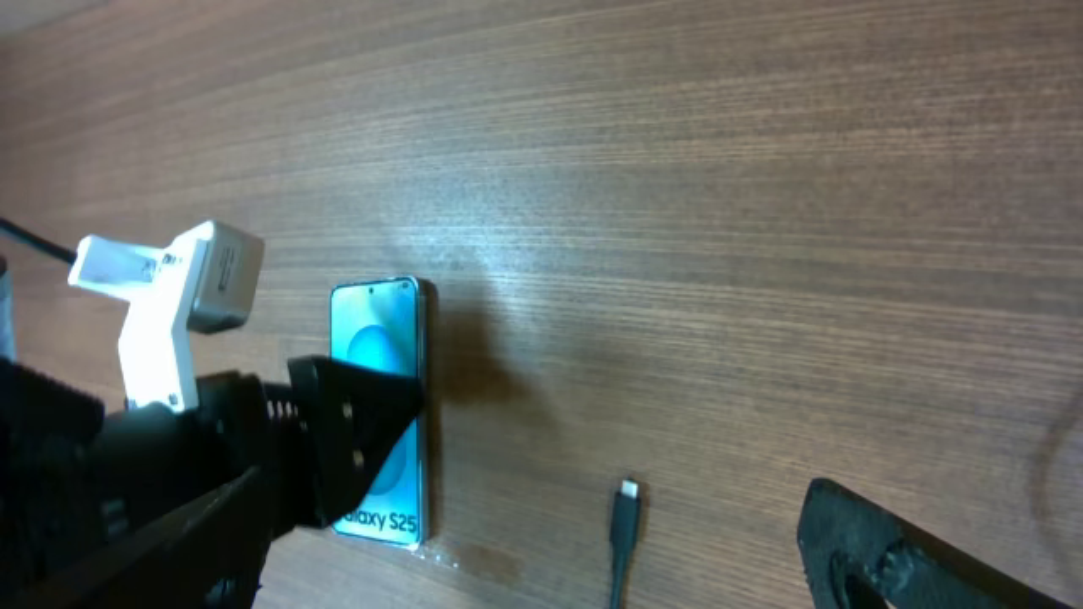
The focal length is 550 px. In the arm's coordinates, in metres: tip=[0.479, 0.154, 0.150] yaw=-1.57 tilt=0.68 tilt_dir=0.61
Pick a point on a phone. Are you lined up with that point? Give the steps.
Phone: pixel (378, 307)
Where the gripper would land if lowered vertically: (691, 419)
Gap right in the image ≈ -0.173 m
Gap up in the image ≈ 0.056 m
Image right, in the arm's axes = (cos(yaw), sin(yaw)) = (cos(-1.57), sin(-1.57)) = (0.001, -1.000)
Image up, in the arm's axes = (-sin(yaw), cos(yaw)) = (1.000, 0.001)
Move = gap right · image right + gap up · image up = -0.173 · (0.001, -1.000) + 0.056 · (1.000, 0.001) = (0.056, 0.173) m
Target = tip + move = (0.479, 0.154) + (0.056, 0.173) = (0.535, 0.327) m
Distance to move = √(0.056² + 0.173²) = 0.182 m
Lined up (within 0.02 m)? 0.182 ≥ 0.02, so no
